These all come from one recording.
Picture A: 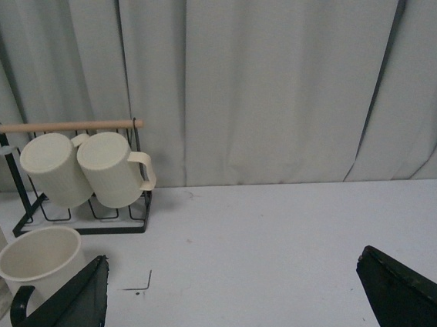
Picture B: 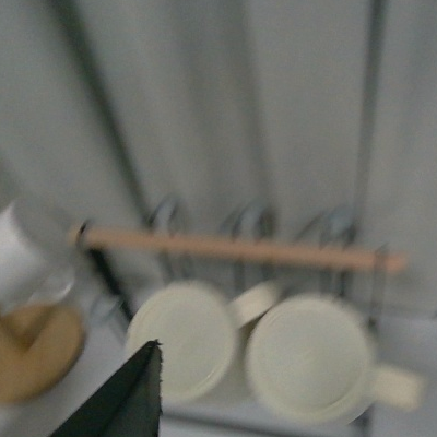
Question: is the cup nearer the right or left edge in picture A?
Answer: left

